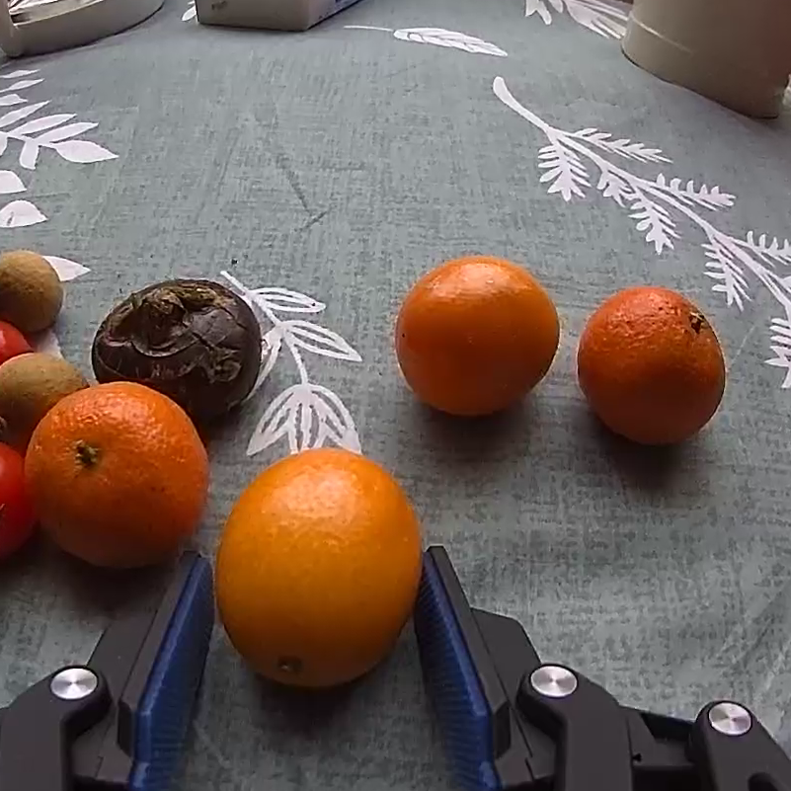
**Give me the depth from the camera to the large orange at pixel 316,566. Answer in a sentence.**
The range from the camera to the large orange at pixel 316,566 is 9.4 centimeters.

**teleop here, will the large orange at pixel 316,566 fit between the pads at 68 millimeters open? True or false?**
true

